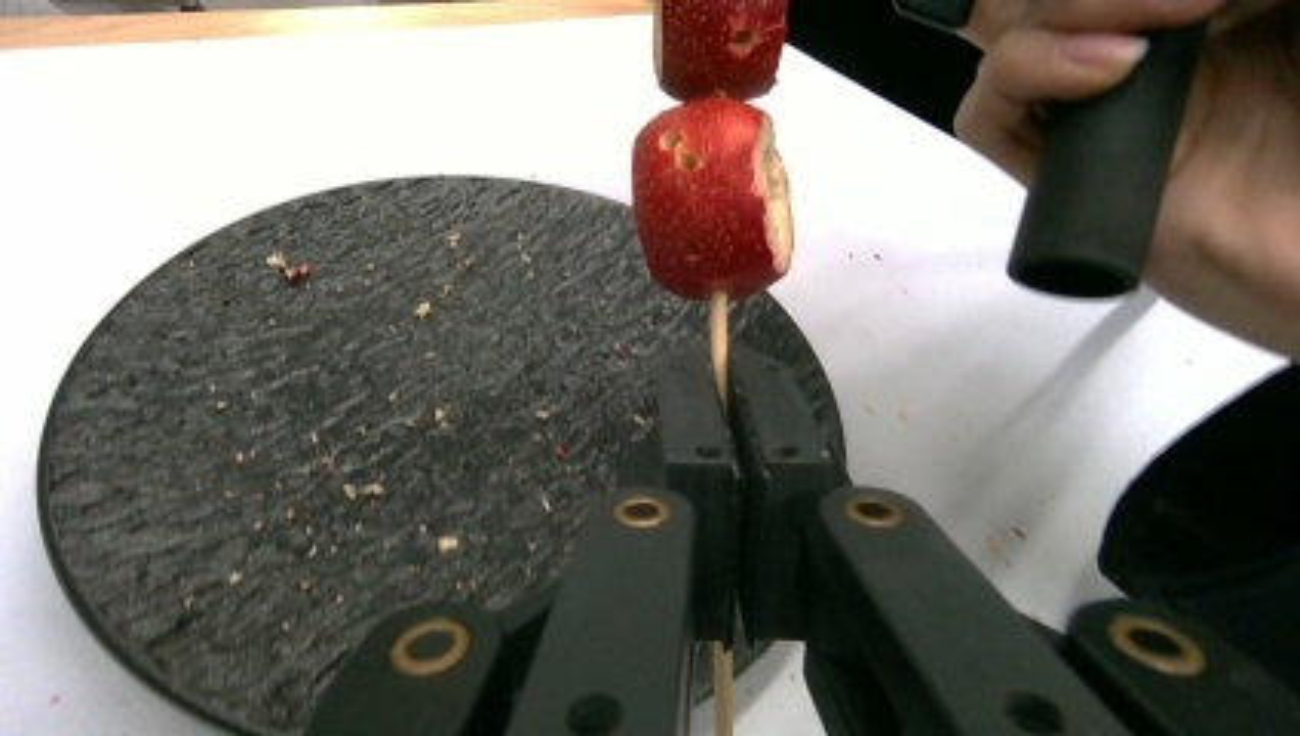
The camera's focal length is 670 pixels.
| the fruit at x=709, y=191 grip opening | 2 cm |
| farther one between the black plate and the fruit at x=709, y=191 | The black plate |
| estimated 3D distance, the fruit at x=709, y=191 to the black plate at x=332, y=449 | 14 cm |
